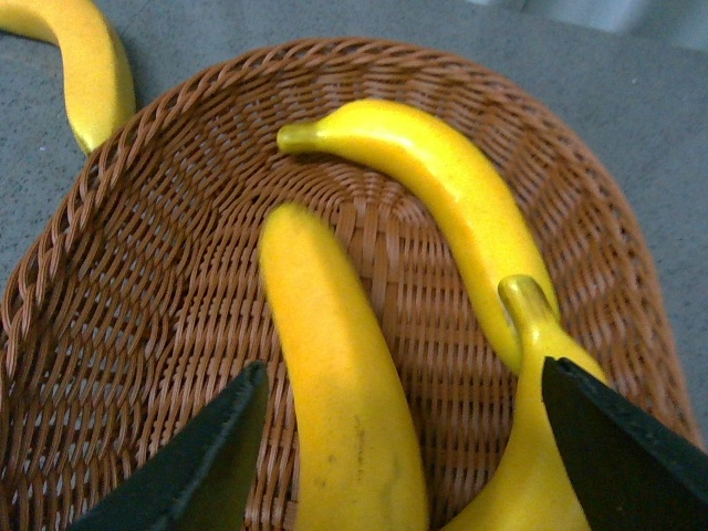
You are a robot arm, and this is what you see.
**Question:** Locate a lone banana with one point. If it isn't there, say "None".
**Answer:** (x=94, y=66)

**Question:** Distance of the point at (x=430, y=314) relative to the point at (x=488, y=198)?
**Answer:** 0.066 metres

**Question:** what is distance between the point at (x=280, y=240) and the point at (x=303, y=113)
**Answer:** 0.123 metres

